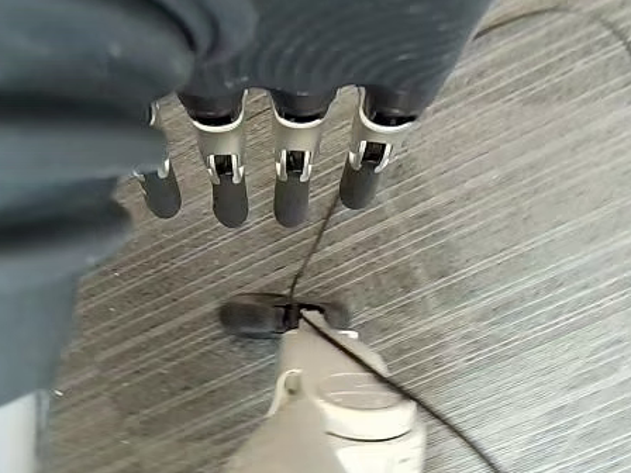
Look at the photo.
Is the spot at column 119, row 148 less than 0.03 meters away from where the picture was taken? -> no
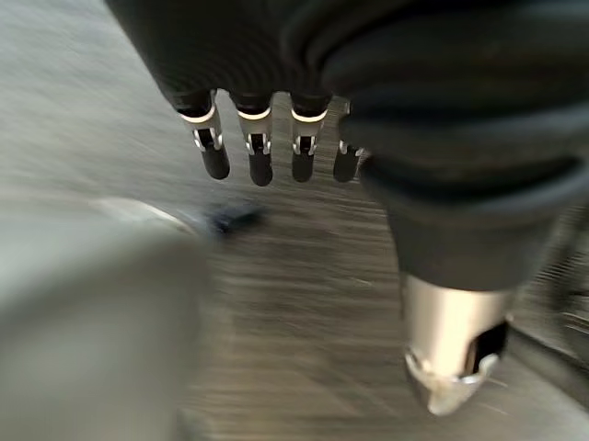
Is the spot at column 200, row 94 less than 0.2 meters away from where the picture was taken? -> yes
